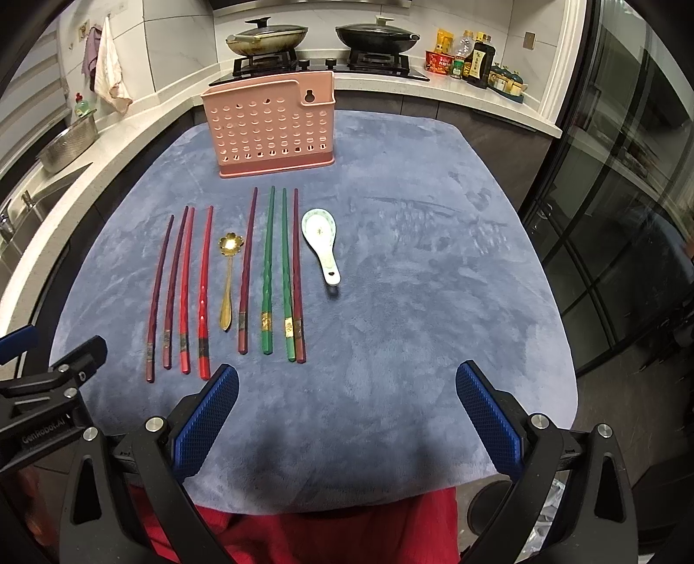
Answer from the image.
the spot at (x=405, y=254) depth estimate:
0.29 m
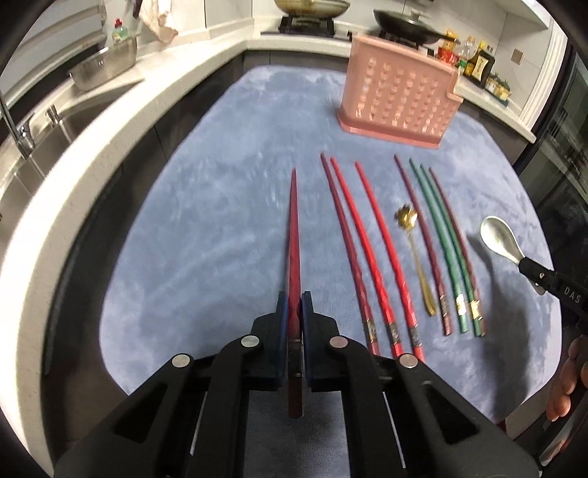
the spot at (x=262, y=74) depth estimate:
0.42 m
